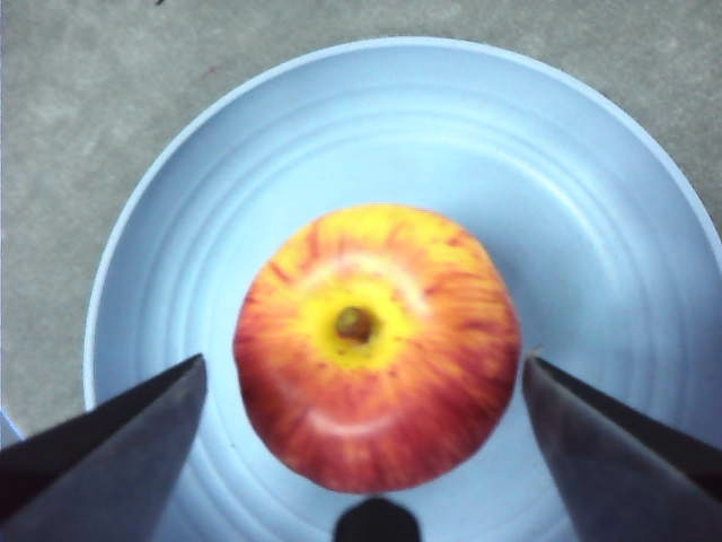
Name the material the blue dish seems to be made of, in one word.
Plastic
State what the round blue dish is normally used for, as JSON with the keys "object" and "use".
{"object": "plate", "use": "serving or holding food"}
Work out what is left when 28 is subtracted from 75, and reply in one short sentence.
Subtracting 28 from 75 leaves 47.
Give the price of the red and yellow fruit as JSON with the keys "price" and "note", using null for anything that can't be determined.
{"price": null, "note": "The price can't be told from the photo."}
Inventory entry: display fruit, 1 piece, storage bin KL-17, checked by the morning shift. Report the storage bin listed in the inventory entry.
Storage bin KL-17
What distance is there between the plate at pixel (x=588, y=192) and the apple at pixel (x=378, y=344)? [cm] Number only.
10.8
